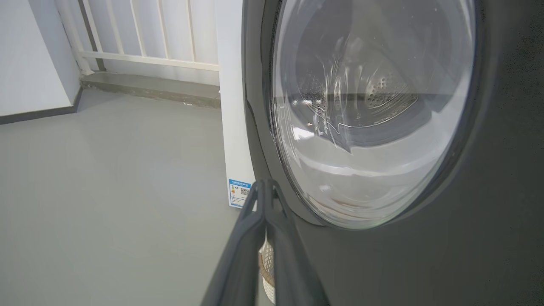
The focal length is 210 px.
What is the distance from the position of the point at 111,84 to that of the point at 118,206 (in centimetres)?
98.5

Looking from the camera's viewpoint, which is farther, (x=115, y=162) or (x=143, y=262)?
(x=115, y=162)

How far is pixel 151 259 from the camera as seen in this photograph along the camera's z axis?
1.664 feet

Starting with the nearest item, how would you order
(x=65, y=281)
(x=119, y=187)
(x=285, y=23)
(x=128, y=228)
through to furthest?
(x=285, y=23), (x=65, y=281), (x=128, y=228), (x=119, y=187)

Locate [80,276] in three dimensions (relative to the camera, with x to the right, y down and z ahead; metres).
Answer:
(-0.439, 0.292, 0.458)

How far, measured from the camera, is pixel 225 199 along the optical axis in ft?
2.224

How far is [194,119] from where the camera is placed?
1.117 metres

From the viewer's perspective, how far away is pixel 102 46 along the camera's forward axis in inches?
48.49

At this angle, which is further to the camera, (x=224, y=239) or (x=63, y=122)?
(x=63, y=122)

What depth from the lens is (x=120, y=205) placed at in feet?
2.065

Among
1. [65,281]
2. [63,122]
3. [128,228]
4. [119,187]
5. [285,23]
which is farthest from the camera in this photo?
[63,122]

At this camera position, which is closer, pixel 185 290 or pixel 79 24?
pixel 185 290

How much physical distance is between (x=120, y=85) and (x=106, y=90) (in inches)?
6.75

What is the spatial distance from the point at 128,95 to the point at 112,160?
2.389 feet

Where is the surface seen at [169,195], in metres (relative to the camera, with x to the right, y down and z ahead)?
(-0.327, 0.149, 0.676)

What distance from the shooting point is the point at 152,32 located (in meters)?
1.125

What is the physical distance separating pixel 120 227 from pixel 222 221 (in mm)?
279

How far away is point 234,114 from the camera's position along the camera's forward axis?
0.461m

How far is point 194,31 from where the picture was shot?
1.081 m

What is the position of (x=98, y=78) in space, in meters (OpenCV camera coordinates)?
(-1.082, -0.445, 1.277)

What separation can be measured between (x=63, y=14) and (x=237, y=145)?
147.7cm

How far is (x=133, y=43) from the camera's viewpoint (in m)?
1.182

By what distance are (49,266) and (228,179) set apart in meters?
0.470
